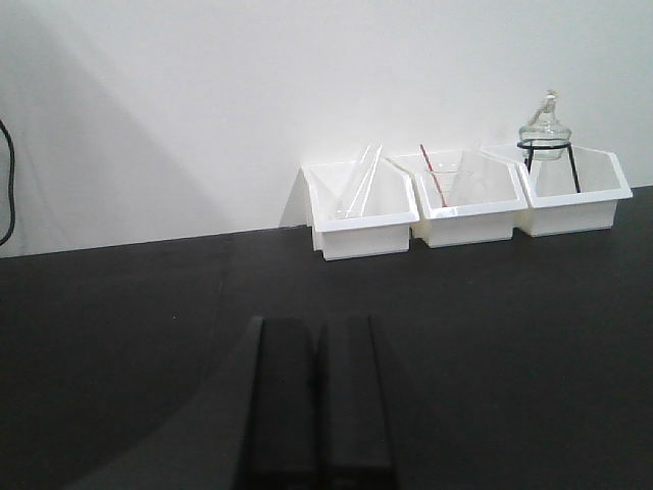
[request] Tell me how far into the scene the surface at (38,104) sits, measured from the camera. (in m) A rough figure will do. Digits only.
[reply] 0.84
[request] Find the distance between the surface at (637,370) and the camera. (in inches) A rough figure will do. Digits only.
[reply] 17
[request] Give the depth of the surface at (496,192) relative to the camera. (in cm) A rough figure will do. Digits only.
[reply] 80
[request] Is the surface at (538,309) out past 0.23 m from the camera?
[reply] yes
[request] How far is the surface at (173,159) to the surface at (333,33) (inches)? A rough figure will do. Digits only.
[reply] 14
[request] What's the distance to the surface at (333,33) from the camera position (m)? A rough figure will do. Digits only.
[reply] 0.86
